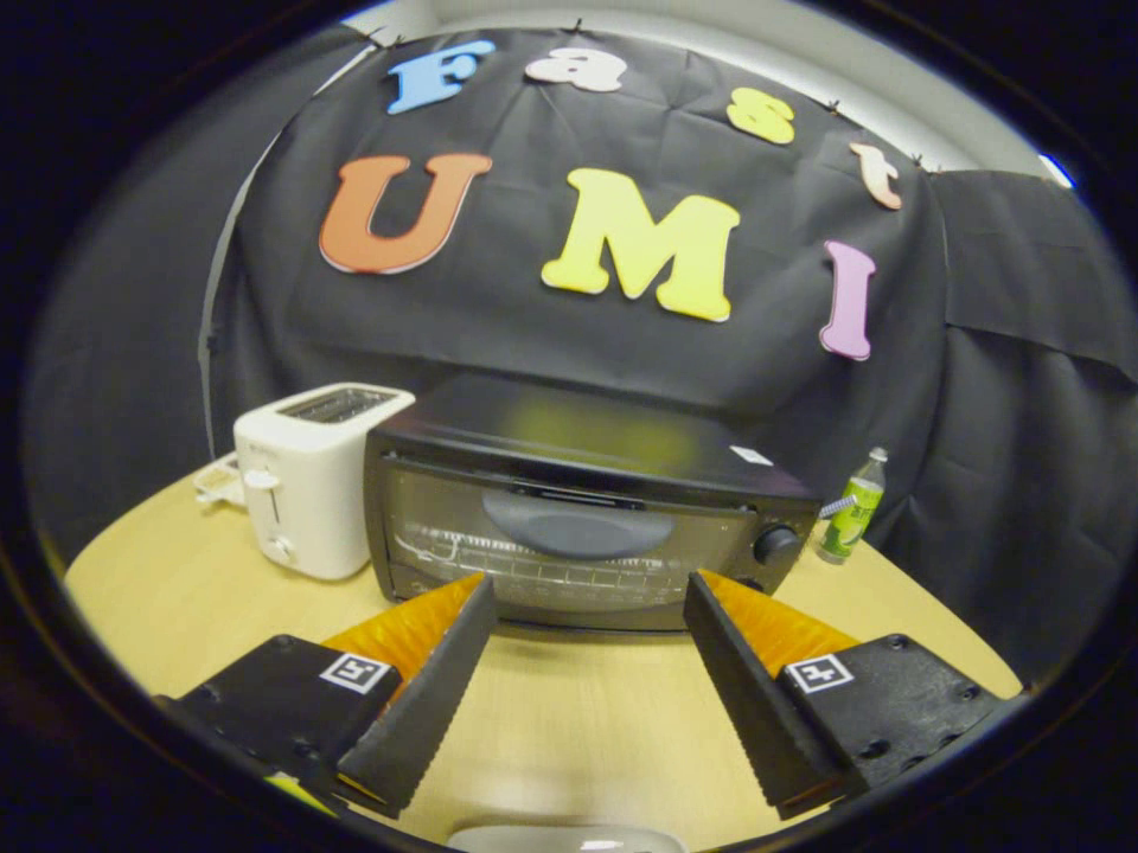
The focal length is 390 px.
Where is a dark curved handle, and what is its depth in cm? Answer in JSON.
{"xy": [576, 525], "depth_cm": 21.5}
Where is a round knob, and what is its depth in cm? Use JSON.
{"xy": [775, 544], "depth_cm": 22.4}
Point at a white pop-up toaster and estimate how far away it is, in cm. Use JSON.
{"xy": [311, 474], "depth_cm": 22.9}
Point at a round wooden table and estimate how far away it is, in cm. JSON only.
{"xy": [586, 723], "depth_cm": 19.6}
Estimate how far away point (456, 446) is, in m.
0.201
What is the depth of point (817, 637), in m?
0.085
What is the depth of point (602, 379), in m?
0.664
